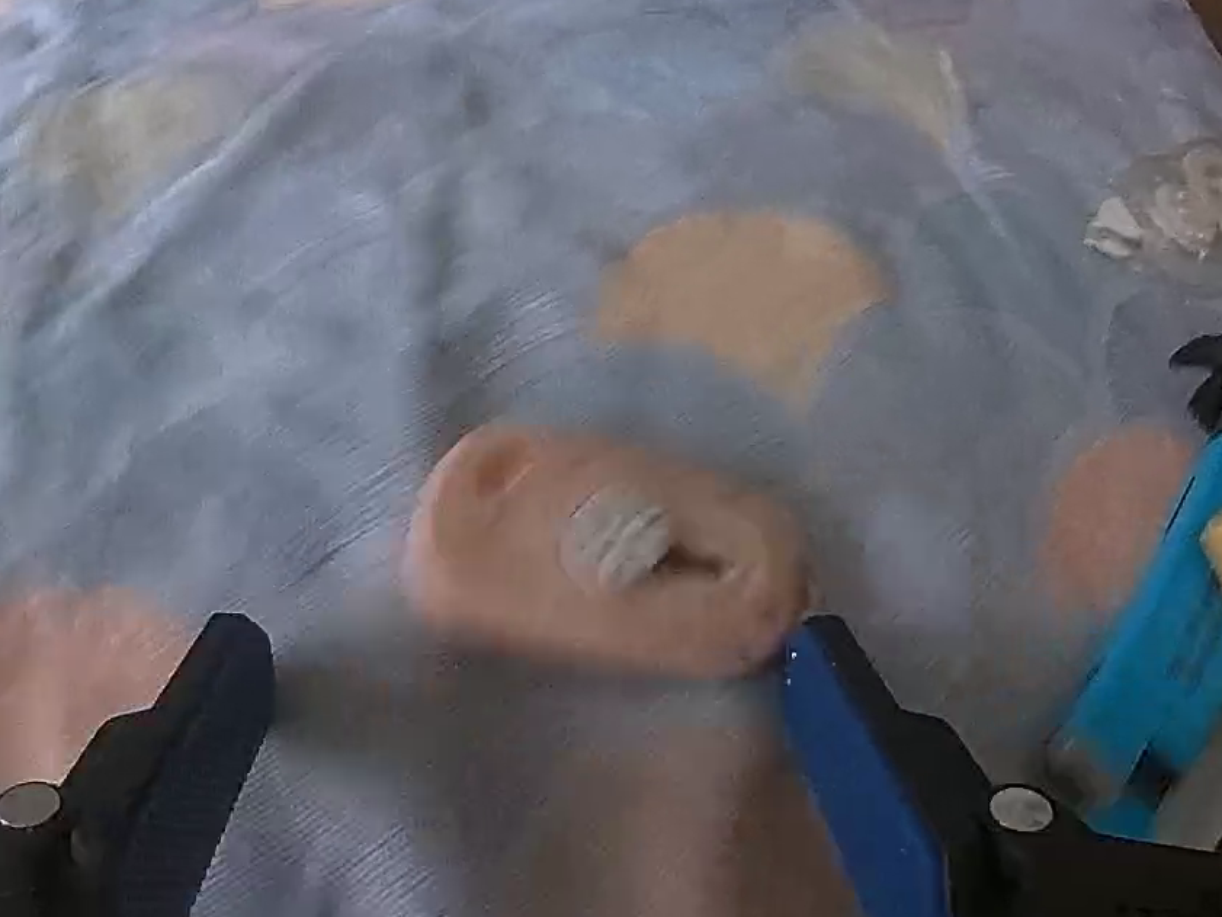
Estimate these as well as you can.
What's the end-to-end length of the small pink oblong case near (589, 550)? It comes to about 5.7 cm.
How much distance separates the camera from the patterned cloth near (80, 313)? 15.7 cm.
